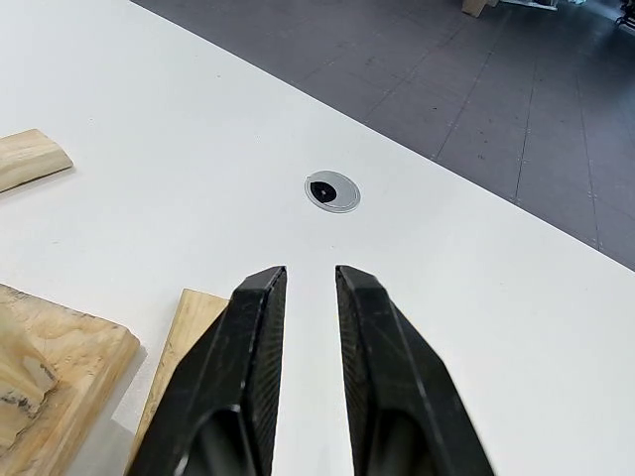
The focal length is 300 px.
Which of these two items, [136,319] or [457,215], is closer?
[136,319]

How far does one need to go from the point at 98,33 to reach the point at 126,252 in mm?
344

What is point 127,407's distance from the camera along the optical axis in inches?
6.68

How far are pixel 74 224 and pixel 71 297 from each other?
0.06m

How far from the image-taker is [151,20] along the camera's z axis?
1.374ft

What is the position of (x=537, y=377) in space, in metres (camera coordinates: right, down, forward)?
(0.179, 0.096, 0.240)

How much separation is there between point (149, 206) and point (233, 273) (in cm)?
9.2

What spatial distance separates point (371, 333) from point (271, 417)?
0.03 metres

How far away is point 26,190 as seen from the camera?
23.0 centimetres

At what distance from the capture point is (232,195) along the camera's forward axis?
0.28 m

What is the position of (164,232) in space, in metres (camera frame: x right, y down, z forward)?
(-0.118, -0.020, 0.238)

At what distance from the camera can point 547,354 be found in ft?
0.83

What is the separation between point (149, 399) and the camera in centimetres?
15.6

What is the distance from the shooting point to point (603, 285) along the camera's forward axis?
31.8 cm

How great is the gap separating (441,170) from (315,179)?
16.8 cm

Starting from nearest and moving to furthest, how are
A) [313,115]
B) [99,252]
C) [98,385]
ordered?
1. [98,385]
2. [99,252]
3. [313,115]

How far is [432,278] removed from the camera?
0.894 feet

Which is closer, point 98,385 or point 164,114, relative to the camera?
point 98,385

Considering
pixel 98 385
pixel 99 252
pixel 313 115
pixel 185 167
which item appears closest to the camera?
pixel 98 385

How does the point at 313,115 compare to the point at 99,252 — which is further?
the point at 313,115

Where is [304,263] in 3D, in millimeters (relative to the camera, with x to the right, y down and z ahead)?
(-8, 5, 251)

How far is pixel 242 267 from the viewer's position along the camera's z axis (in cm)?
23.7

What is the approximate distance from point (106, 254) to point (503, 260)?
0.35 m
